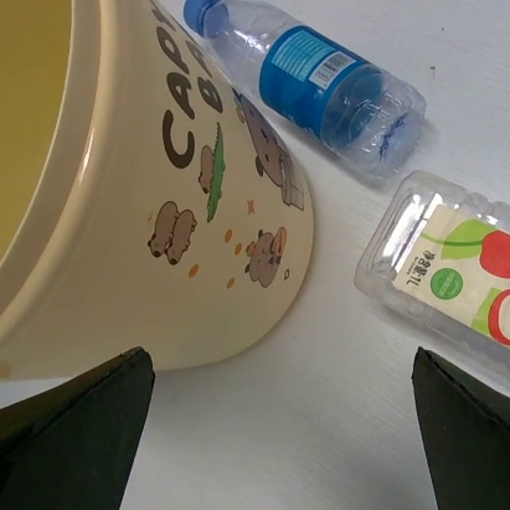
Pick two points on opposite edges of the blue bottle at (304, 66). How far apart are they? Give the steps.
Physical span ≈ 5.9 cm
Endpoints: (274, 109), (326, 38)
Span in the image = √((326 − 274)² + (109 − 38)²) = 88 px
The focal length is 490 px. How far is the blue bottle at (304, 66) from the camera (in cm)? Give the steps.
Depth = focal length × physical span ÷ span in the image = 490 × 5.9 ÷ 88 = 32.9 cm
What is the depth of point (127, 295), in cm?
20.3
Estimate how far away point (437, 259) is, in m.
0.259
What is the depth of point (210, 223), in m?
0.228
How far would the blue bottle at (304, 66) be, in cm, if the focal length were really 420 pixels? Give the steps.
Depth = focal length × physical span ÷ span in the image = 420 × 5.9 ÷ 88 = 28.2 cm
